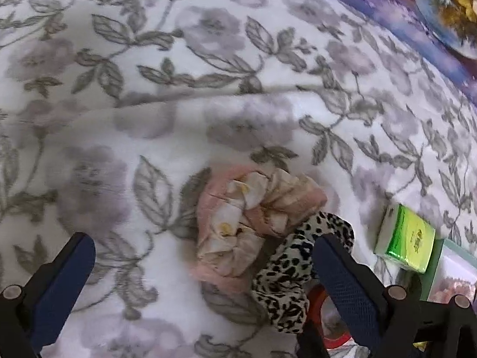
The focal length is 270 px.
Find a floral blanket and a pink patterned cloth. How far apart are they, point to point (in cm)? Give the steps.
Floral blanket: at (77, 84), depth ≈ 20.6 cm
Pink patterned cloth: at (245, 203), depth ≈ 16.7 cm
Difference in the image plane ≈ 16.2 cm
Depth difference = 20.6 − 16.7 = 3.9 cm
Total distance = √(difference in the image plane² + depth difference²) = √(16.2² + 3.9²) = 16.7 cm
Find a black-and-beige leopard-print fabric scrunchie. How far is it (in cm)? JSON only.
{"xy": [277, 285], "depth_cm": 14.1}
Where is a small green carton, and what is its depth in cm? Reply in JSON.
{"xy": [406, 239], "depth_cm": 17.3}
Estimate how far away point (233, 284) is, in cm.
16.2
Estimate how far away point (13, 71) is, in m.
0.20
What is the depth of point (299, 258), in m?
0.14
